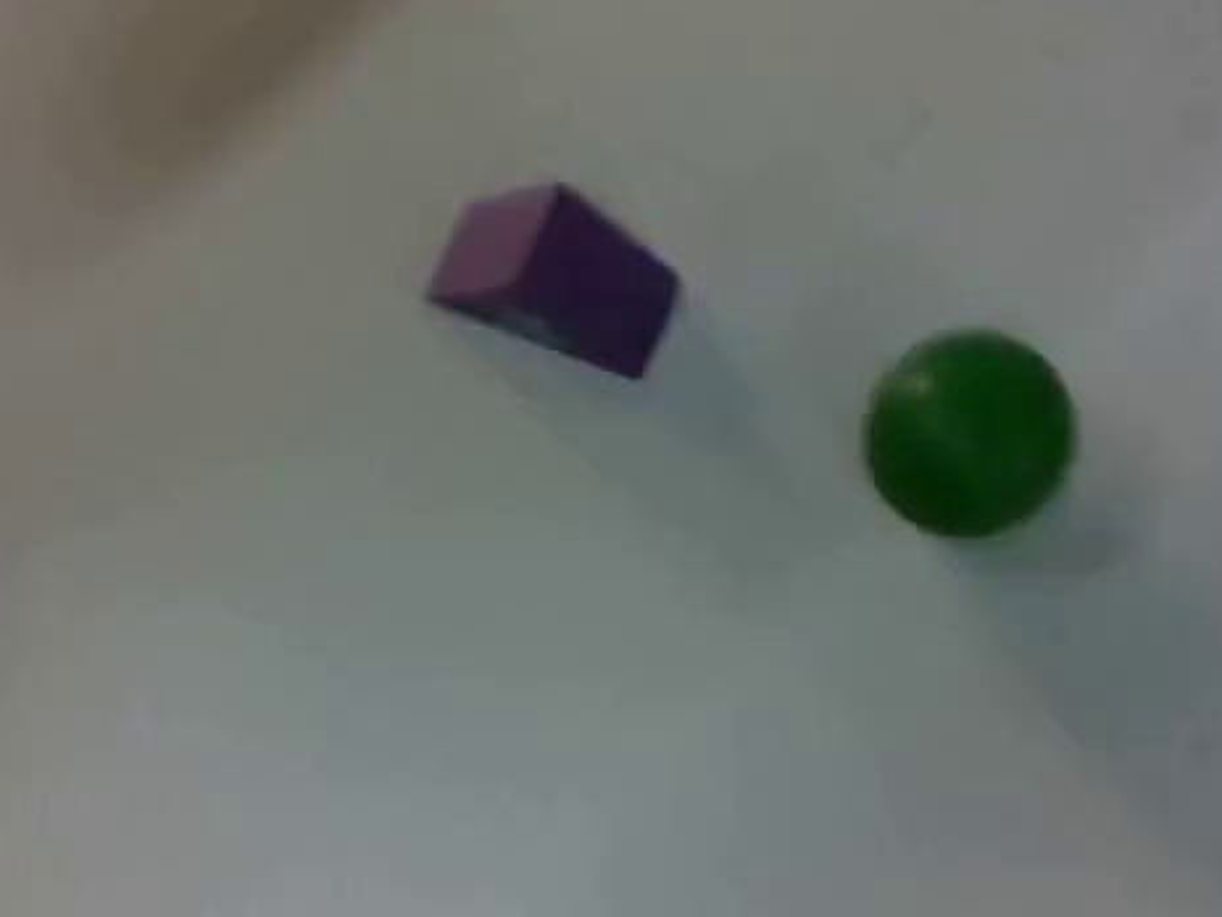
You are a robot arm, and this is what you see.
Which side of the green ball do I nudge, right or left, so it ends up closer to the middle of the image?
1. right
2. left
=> 1
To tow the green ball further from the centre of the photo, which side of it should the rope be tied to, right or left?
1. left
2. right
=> 2
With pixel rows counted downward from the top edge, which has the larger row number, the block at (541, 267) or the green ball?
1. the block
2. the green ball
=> 2
